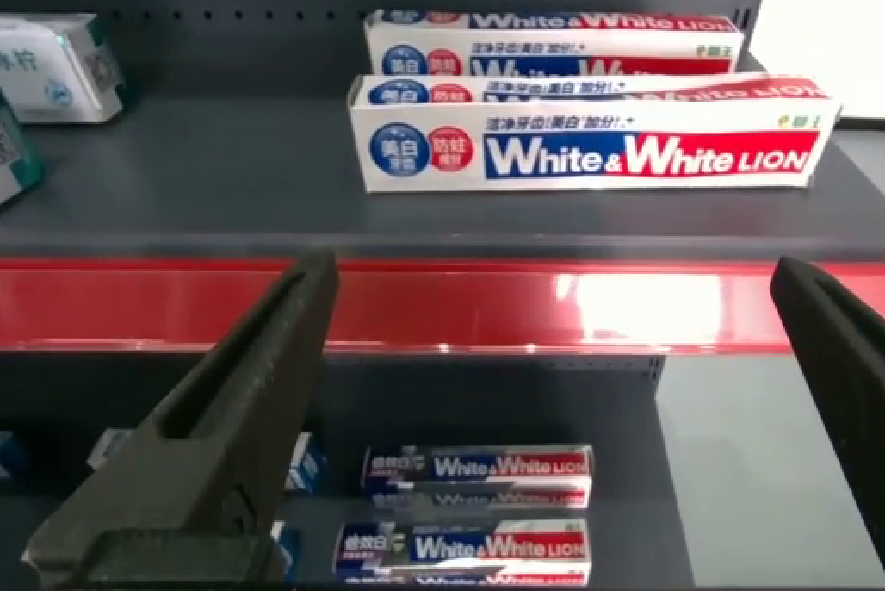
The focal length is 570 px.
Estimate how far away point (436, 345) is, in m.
0.238
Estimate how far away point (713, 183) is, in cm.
26.6
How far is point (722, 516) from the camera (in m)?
1.090
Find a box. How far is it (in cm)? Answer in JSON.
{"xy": [424, 43], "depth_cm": 31.5}
